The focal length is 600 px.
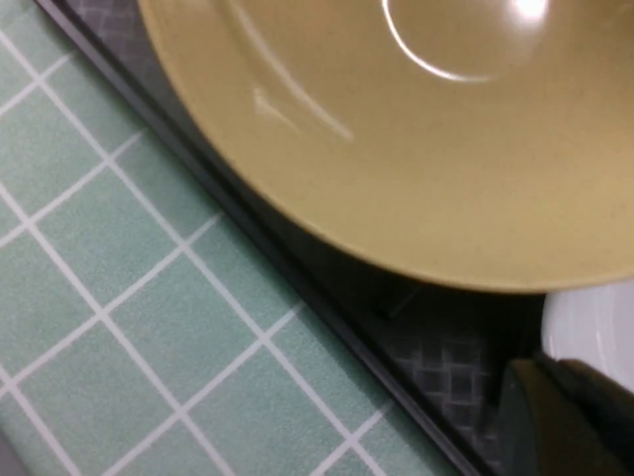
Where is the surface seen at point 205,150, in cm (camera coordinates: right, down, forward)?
(-4.5, -3.6, 24.5)

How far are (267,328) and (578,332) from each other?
110 mm

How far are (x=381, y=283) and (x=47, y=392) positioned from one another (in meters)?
0.128

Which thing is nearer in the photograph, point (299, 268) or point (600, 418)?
point (600, 418)

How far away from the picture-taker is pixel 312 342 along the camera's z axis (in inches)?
8.71

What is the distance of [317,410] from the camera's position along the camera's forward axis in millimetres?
214

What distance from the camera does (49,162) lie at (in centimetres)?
24.7

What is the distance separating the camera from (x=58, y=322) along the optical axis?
0.743 feet

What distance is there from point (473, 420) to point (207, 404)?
0.095 meters

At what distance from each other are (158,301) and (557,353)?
5.67 inches

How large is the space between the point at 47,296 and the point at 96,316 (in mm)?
21

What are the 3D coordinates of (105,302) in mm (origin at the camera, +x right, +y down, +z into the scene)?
(-80, 24, 228)

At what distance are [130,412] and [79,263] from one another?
0.061m

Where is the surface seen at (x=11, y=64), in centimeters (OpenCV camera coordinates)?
(-13.1, -7.4, 26.1)

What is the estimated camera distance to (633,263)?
0.156 meters

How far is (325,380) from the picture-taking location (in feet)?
0.712

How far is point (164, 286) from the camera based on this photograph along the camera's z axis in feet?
0.753

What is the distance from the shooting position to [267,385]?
0.217m

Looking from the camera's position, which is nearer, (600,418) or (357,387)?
(600,418)

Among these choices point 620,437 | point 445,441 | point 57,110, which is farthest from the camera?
point 57,110

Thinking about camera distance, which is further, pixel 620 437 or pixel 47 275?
pixel 47 275

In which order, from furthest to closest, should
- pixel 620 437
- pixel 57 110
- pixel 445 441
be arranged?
1. pixel 57 110
2. pixel 445 441
3. pixel 620 437

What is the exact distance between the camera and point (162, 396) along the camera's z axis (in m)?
0.217
